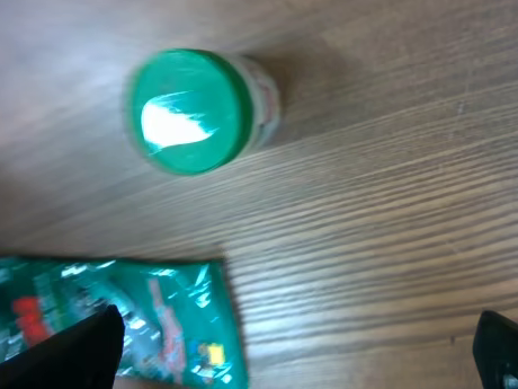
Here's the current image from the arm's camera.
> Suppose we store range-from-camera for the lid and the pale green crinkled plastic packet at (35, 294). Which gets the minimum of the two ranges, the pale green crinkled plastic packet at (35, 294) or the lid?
the lid
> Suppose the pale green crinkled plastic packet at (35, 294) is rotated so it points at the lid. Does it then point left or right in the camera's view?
right
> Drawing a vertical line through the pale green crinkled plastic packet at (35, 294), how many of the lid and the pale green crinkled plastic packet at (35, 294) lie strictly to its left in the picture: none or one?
none
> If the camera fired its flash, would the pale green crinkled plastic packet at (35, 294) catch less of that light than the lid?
yes
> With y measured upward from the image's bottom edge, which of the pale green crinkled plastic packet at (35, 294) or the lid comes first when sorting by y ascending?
the pale green crinkled plastic packet
